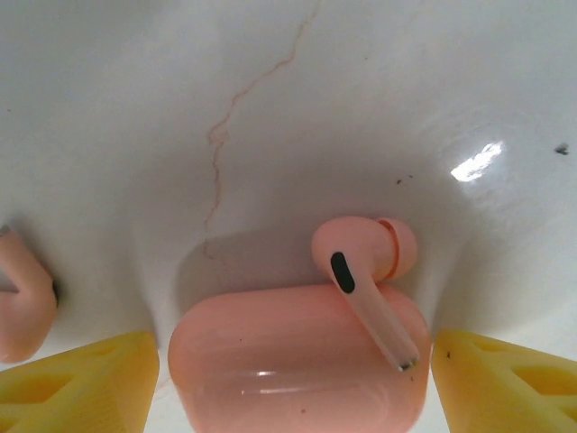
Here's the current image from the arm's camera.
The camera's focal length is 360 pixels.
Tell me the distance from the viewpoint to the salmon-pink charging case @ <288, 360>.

72 mm.

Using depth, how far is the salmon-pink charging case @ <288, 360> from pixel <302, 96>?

53 mm.

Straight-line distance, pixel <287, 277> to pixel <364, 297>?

26 mm.

